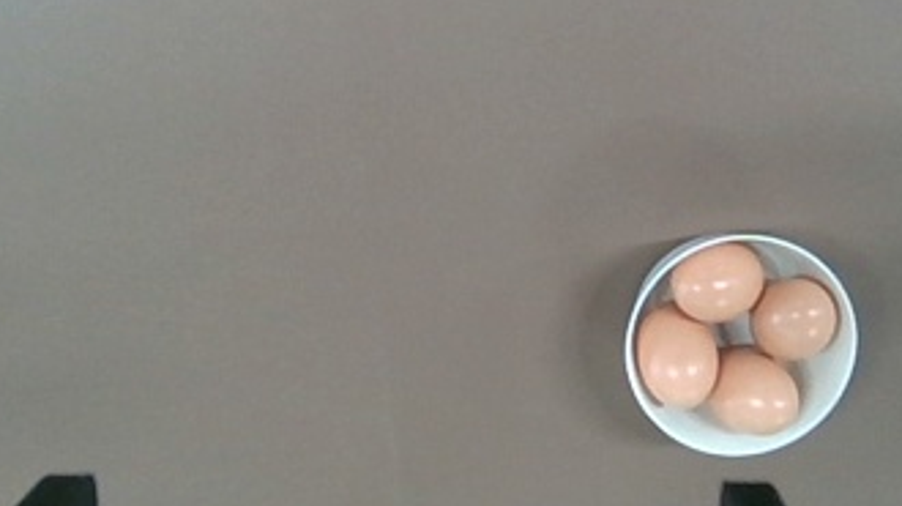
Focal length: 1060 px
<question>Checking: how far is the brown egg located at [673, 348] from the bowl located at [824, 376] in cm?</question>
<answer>Roughly 8.1cm in a straight line.</answer>
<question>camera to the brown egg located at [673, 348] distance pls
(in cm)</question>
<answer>Depth: 53.3cm.</answer>
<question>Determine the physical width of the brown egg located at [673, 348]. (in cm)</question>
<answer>Probably around 4.0cm.</answer>
